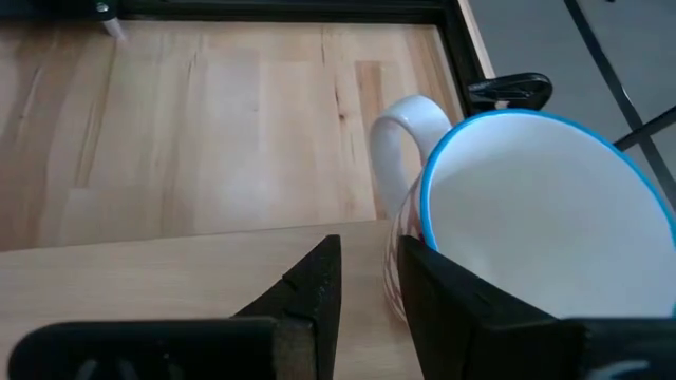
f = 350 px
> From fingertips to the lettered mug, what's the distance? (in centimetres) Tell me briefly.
The gap between the jaw tips and the lettered mug is about 7.0 cm.
